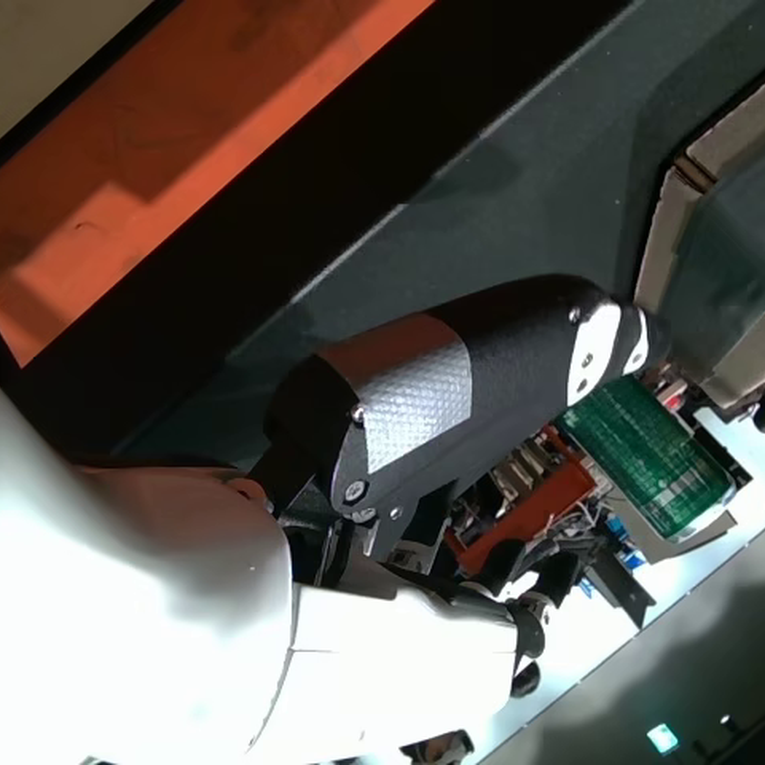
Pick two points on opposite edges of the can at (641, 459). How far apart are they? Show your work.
Actual size ≈ 5.1 cm
Edge pixels: (616, 484), (681, 423)
Size in pixels = sqrt((681 - 616)^2 + (484 - 423)^2) = 89 px
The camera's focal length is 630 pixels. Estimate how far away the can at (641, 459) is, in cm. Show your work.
Depth = focal length * actual size / size in pixels = 630 * 5.1 / 89 = 36.1 cm
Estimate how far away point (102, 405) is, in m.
0.167
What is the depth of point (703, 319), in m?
0.325
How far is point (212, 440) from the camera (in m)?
0.184
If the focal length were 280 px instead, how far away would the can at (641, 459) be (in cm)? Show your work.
Depth = focal length * actual size / size in pixels = 280 * 5.1 / 89 = 16.0 cm
